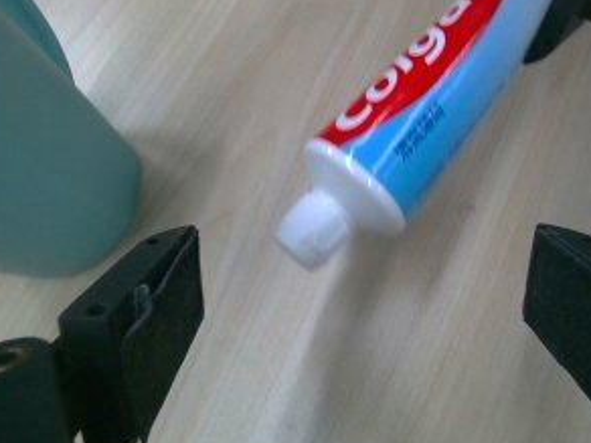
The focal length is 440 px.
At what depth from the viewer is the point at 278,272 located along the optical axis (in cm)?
17.2

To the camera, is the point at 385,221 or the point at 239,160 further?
the point at 239,160

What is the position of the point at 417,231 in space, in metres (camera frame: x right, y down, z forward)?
(0.047, 0.004, 0.164)

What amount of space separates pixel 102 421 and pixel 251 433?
9.8 centimetres

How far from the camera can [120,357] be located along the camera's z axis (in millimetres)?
66

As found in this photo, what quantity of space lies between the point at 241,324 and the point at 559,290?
0.376 ft

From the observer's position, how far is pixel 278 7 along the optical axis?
21.5 centimetres

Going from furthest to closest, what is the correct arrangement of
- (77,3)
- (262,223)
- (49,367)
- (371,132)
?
(77,3) > (262,223) > (371,132) > (49,367)

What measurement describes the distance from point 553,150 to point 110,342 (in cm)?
16.5

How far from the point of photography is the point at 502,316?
148mm

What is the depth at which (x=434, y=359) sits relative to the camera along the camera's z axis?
149 millimetres

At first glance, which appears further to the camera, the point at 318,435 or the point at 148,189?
the point at 148,189

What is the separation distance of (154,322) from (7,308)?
154 millimetres

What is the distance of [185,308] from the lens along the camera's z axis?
0.295ft

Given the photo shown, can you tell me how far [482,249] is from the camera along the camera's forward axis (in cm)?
15.6

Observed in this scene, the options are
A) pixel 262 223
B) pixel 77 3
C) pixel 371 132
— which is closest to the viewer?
pixel 371 132

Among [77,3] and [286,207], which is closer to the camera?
[286,207]

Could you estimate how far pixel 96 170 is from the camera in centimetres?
16.6

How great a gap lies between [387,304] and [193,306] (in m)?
0.09

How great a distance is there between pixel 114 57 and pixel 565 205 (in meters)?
0.22

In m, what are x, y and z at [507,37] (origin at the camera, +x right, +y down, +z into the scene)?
(0.059, -0.051, 0.119)

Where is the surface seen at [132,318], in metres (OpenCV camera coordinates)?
(-0.026, 0.015, 0.071)

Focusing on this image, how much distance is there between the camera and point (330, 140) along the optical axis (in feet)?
0.38
